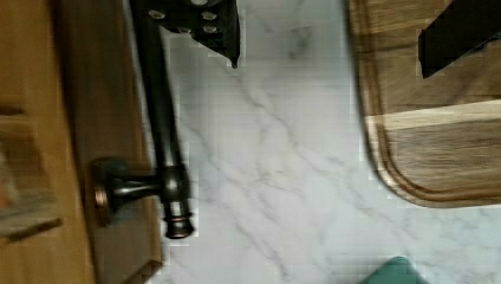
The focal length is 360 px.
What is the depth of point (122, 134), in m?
0.32
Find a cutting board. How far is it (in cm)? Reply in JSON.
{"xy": [431, 116], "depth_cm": 32.2}
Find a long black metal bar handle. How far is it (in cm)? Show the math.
Location: (173, 179)
Edge pixels: (148, 119), (174, 116)
Size in the image = sqrt((174 - 148)**2 + (119 - 116)**2) = 26 px
Real size ~ 2.0 cm
Depth = focal length * real size / size in the image = 360 * 2.0 / 26 = 27.7 cm
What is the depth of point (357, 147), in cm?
34.3
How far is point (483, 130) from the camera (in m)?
0.32
